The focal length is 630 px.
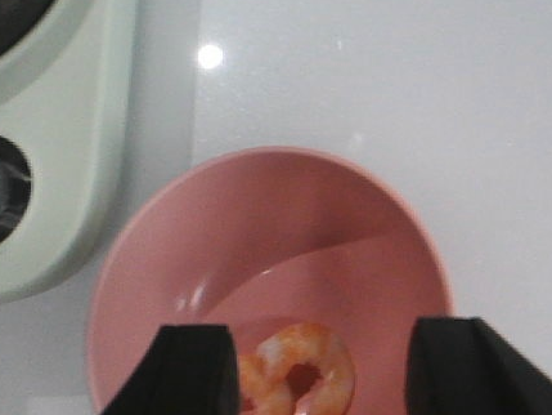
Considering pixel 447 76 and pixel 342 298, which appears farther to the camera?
pixel 447 76

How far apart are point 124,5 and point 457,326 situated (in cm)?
24.1

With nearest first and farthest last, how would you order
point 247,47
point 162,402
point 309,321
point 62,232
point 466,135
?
point 162,402
point 62,232
point 309,321
point 466,135
point 247,47

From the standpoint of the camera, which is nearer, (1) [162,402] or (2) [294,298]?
(1) [162,402]

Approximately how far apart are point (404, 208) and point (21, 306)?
19.4 centimetres

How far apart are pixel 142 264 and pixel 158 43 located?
132 millimetres

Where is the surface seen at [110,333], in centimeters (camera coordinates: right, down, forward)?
(-6.3, 4.7, 24.6)

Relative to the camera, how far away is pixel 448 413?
0.279 feet

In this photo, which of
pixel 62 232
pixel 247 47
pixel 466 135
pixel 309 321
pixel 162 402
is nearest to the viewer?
pixel 162 402

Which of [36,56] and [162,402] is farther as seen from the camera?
[36,56]

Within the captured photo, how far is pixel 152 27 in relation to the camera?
336 millimetres

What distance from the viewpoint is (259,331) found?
27.5 cm

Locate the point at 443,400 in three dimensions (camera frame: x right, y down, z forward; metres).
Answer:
(0.023, 0.027, 0.088)

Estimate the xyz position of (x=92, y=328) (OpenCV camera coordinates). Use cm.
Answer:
(-6.8, 4.4, 24.0)

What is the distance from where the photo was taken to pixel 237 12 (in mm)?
330

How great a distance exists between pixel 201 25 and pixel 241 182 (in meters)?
0.12

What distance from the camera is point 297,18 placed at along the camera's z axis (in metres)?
0.32

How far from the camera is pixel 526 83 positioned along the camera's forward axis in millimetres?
297

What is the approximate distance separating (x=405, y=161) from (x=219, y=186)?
94 mm

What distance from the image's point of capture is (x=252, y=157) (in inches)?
9.69

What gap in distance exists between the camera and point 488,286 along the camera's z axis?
0.28 m

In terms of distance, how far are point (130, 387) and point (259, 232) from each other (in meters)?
0.18

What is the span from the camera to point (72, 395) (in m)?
0.30
